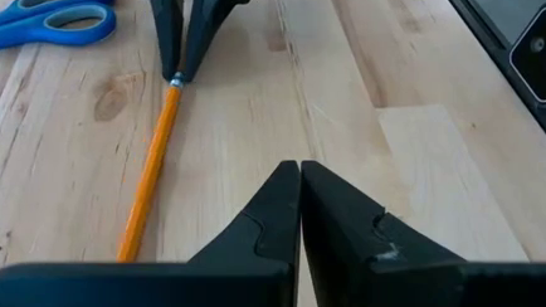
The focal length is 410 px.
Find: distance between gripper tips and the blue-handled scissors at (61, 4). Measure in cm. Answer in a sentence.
From the end effector fingertips to the blue-handled scissors at (61, 4) it is 25.4 centimetres.
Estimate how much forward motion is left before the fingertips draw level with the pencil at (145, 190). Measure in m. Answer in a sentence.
For the fingertips to be even with the pencil at (145, 190), the arm must advance 0.076 metres.
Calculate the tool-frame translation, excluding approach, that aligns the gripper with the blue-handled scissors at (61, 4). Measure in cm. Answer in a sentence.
To center the blue-handled scissors at (61, 4) on the tool axis, the gripper moves 15.8 centimetres to the left and 2.8 centimetres up.
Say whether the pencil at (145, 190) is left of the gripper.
yes
